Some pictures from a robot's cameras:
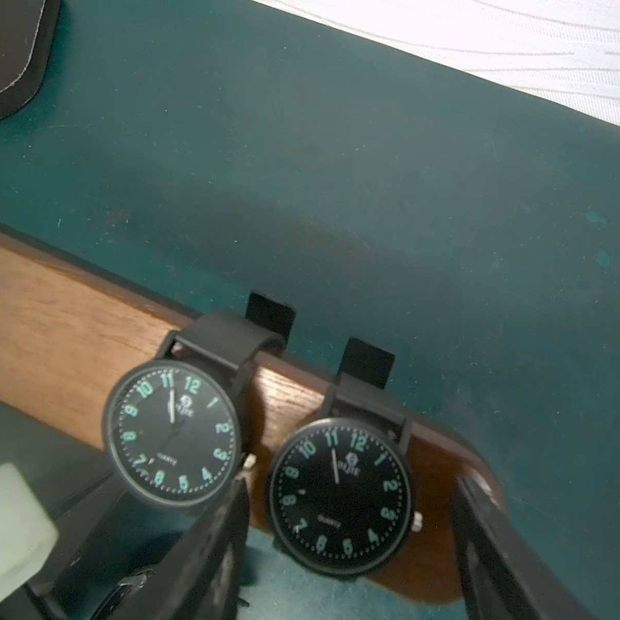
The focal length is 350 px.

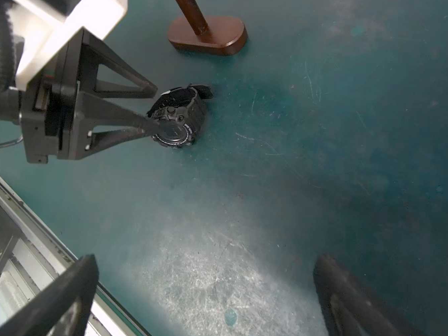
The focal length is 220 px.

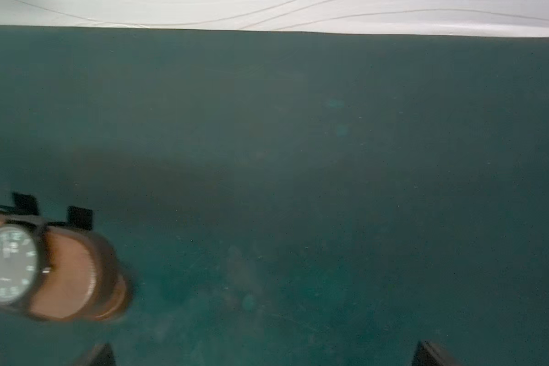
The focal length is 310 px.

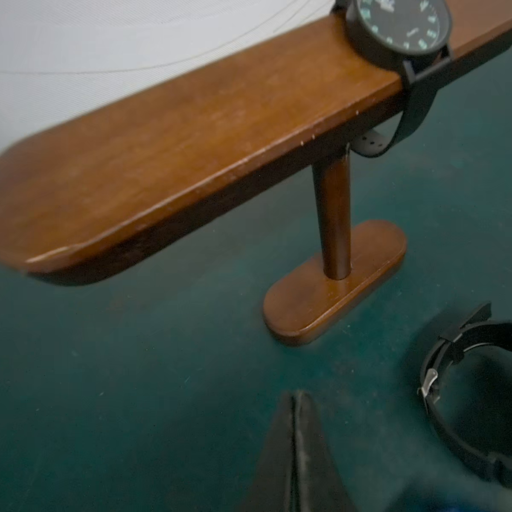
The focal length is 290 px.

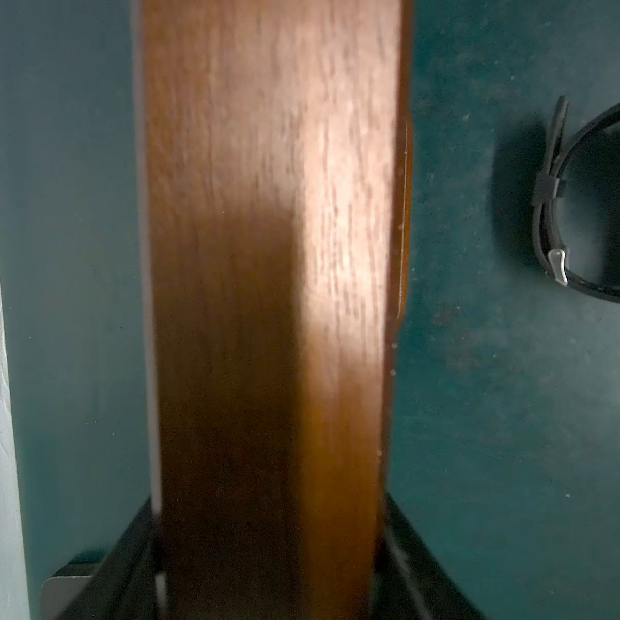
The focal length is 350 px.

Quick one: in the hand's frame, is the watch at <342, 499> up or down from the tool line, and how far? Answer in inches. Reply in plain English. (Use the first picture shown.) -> 0.1 inches up relative to the gripper axis.
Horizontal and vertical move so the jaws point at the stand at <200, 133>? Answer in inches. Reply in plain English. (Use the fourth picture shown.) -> Go 1.1 inches to the left and 3.0 inches up.
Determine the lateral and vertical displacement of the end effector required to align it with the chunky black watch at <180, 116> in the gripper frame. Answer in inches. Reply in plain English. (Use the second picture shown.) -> The move is 1.0 inches to the left and 0.0 inches up.
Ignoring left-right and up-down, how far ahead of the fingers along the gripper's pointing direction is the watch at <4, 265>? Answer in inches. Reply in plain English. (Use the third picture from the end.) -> Roughly 2.7 inches ahead of the tips.
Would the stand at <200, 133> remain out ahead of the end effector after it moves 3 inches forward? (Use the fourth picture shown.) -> No
